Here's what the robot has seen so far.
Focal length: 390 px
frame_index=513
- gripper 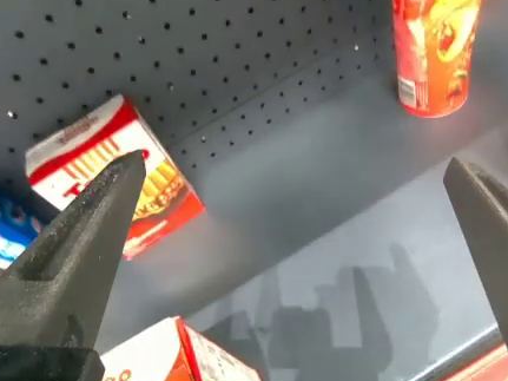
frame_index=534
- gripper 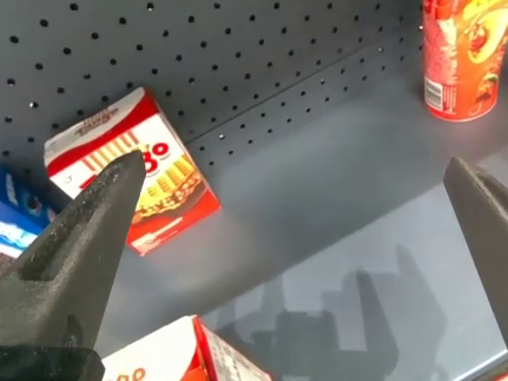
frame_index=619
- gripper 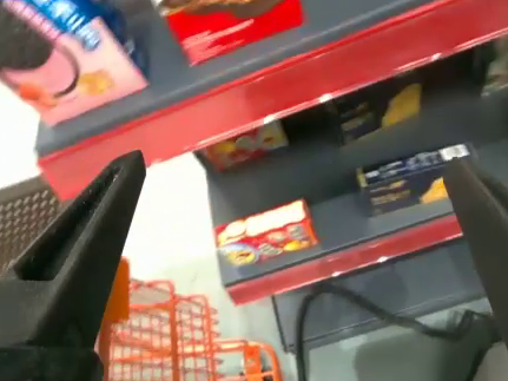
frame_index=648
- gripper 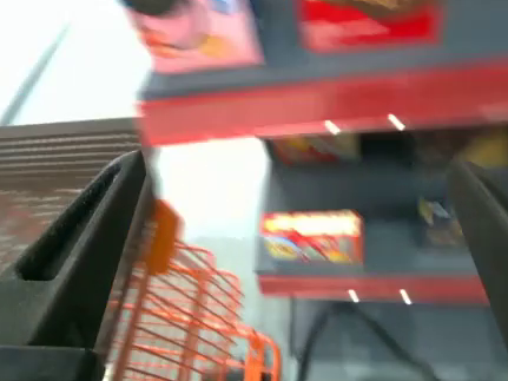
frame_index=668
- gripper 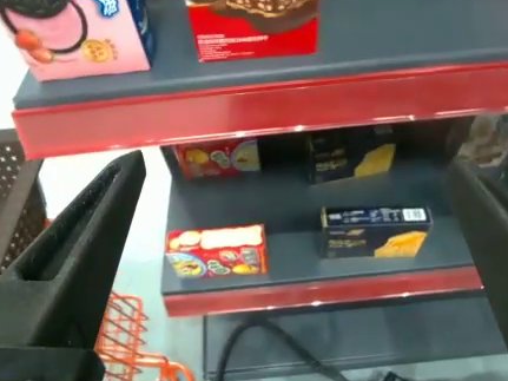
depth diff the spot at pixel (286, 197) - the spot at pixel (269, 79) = 408mm.
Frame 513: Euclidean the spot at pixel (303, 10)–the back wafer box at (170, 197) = 210mm.
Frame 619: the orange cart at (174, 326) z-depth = 503mm.
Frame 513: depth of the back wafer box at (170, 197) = 354mm.
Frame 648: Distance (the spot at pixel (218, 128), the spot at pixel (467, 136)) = 450mm.
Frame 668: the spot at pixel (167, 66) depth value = 293mm.
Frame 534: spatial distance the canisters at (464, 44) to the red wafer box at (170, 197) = 273mm.
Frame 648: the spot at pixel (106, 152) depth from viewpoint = 414mm.
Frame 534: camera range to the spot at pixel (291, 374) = 278mm.
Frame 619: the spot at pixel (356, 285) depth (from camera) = 928mm.
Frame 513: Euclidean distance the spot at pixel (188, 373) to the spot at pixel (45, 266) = 93mm.
